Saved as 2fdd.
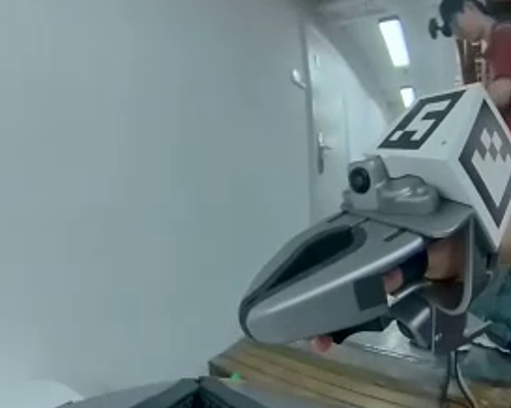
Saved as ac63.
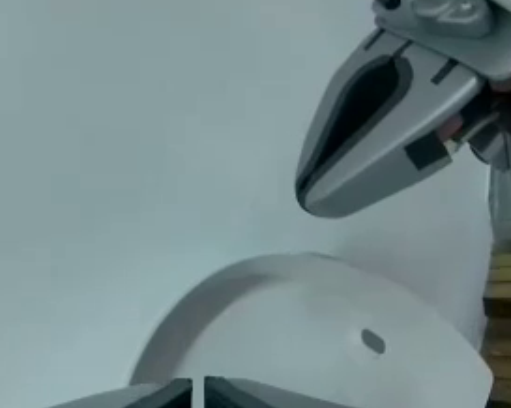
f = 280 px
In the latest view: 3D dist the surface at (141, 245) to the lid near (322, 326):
19.2 cm
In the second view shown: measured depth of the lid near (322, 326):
25.9 cm
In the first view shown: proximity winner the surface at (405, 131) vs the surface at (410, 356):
the surface at (405, 131)
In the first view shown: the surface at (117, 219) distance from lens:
85.2 cm
